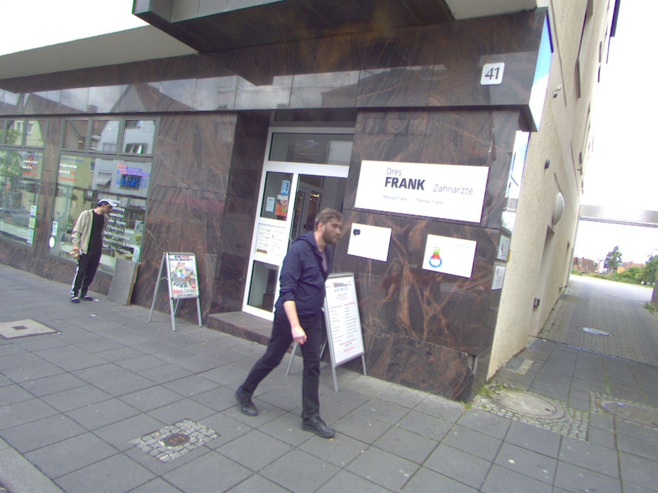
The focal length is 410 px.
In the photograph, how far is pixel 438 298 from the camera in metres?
4.06

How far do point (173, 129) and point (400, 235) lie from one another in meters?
4.29

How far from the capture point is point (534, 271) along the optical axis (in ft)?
21.5

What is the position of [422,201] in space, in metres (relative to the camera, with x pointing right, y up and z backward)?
(1.00, 0.46, -4.30)

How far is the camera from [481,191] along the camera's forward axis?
13.1 feet

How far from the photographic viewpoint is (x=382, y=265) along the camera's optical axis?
4.52 meters

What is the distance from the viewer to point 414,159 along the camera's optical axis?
172 inches

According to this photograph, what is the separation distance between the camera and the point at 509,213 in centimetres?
400

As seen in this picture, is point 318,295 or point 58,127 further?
point 58,127

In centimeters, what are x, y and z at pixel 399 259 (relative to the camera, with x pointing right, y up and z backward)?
(78, -13, -437)

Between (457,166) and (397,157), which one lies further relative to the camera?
(397,157)

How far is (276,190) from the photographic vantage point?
22.1ft

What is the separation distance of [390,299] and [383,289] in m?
0.12

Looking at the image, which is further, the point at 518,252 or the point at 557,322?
the point at 557,322

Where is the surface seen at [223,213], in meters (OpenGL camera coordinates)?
(-1.51, 0.46, -5.91)

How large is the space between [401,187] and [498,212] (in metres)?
1.04

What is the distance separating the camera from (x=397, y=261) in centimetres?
439

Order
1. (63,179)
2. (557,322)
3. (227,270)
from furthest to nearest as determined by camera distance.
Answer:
1. (557,322)
2. (63,179)
3. (227,270)

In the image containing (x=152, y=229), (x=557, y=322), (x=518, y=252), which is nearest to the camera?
(x=518, y=252)

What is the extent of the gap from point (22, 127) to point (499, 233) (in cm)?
1275

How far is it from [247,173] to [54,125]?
17.9 ft

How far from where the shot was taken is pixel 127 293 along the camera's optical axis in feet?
22.6

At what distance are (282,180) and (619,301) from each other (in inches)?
576
